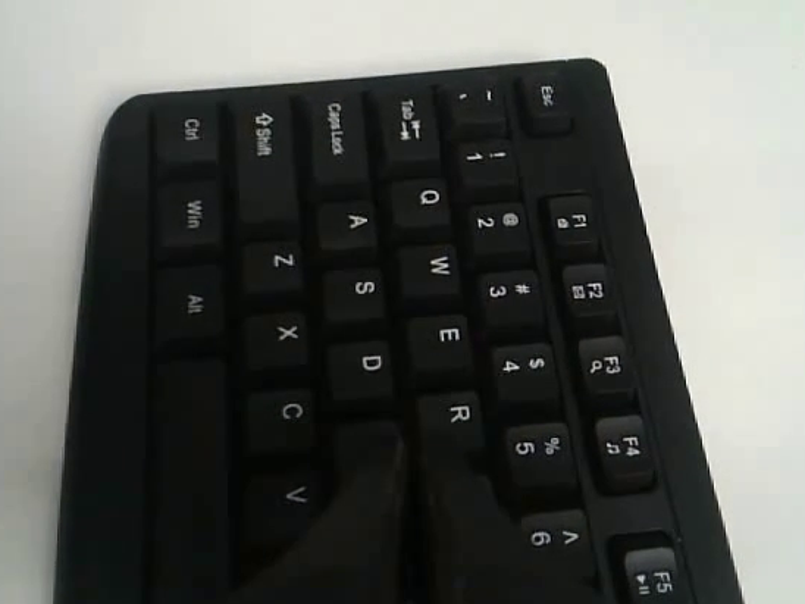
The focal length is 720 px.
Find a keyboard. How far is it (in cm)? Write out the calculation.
Location: (337, 268)
Endpoints: (72, 383), (683, 381)
Apparent size = √((683 - 72)² + (383 - 381)²) = 611 px
Actual size ≈ 14.1 cm
Depth = focal length × actual size / apparent size = 720 × 14.1 / 611 = 16.6 cm
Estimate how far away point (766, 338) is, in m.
0.193
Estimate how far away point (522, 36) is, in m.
0.224
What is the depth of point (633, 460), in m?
0.158
